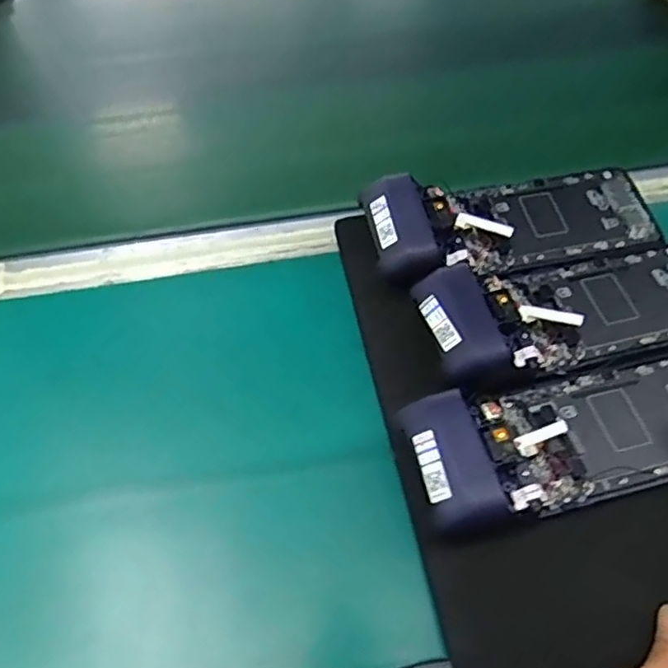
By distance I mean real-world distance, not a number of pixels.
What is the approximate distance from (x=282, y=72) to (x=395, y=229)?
0.408 meters

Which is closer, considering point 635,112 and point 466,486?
point 466,486

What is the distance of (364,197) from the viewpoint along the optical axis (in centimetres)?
45.1

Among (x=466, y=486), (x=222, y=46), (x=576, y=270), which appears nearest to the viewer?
(x=466, y=486)

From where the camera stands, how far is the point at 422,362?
0.390m

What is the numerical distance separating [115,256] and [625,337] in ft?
1.260

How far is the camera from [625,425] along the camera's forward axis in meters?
0.386

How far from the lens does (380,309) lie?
42.0cm

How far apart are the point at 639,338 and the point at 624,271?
0.058 metres

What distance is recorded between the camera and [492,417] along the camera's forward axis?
36.4 cm

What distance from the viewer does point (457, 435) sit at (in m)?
0.343

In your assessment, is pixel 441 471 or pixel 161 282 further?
pixel 161 282

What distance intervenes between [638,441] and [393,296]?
0.179 meters

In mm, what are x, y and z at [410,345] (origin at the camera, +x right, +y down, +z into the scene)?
(50, 8, 399)

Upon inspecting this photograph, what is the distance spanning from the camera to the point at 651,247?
0.461m

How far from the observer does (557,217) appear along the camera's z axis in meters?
0.472

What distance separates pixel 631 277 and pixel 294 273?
248 mm

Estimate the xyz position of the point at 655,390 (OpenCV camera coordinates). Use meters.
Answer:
(0.209, 0.038, 0.400)

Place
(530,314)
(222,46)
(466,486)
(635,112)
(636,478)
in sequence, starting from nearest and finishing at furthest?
(466,486) → (636,478) → (530,314) → (635,112) → (222,46)

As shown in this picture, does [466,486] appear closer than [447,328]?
Yes

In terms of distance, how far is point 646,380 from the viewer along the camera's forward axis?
40.5 centimetres

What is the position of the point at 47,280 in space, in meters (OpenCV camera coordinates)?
(-0.228, -0.043, 0.463)

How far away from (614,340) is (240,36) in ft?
1.829
